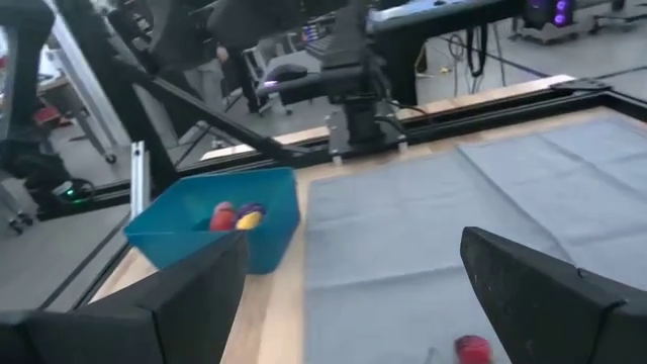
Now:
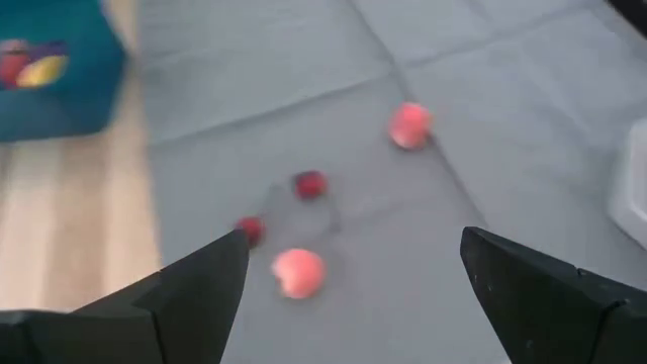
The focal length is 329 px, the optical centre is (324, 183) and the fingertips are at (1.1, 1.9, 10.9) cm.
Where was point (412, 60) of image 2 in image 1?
[571, 237]
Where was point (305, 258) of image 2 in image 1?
out of view
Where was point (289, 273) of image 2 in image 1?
out of view
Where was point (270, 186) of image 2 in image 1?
[428, 349]
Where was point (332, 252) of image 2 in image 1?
out of view
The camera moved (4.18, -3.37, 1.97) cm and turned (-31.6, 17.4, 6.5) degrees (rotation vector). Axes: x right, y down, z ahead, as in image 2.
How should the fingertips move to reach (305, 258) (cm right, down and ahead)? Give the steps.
Same point in image 1: out of view, so can't triangulate
Estimated depth ~ 20.9 cm
Right of the camera = (x - centre x) * depth / focal length = (305 - 324) * 20.9 / 329 = -1.2 cm
Down from the camera = (y - centre y) * depth / focal length = (258 - 183) * 20.9 / 329 = 4.8 cm
From the fingertips = (right, down, depth) - fingertips = (-1.2, 4.8, 20.9) - (1.1, 1.9, 10.9) = (-2.3, 2.9, 10.0) cm
Between the fingers? no
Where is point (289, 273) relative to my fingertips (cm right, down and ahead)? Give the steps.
Same point in image 1: out of view, so can't triangulate
Estimated depth ~ 20.8 cm
Right of the camera = (x - centre x) * depth / focal length = (289 - 324) * 20.8 / 329 = -2.2 cm
Down from the camera = (y - centre y) * depth / focal length = (273 - 183) * 20.8 / 329 = 5.7 cm
From the fingertips = (right, down, depth) - fingertips = (-2.2, 5.7, 20.8) - (1.1, 1.9, 10.9) = (-3.3, 3.8, 9.9) cm
Between the fingers? no
